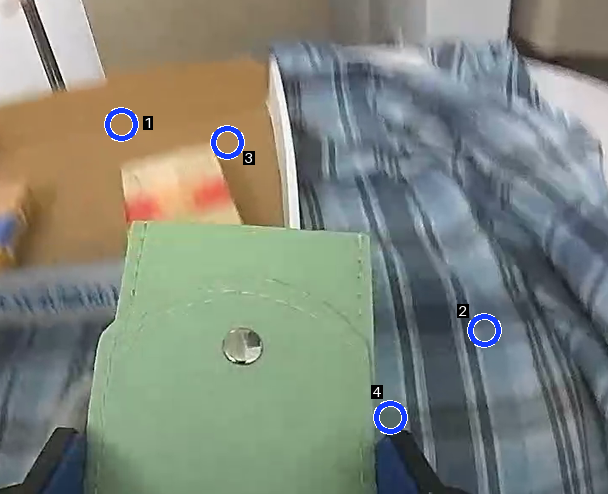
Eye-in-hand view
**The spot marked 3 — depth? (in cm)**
34.8

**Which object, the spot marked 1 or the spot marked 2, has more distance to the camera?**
spot marked 1

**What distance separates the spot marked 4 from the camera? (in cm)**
20.2

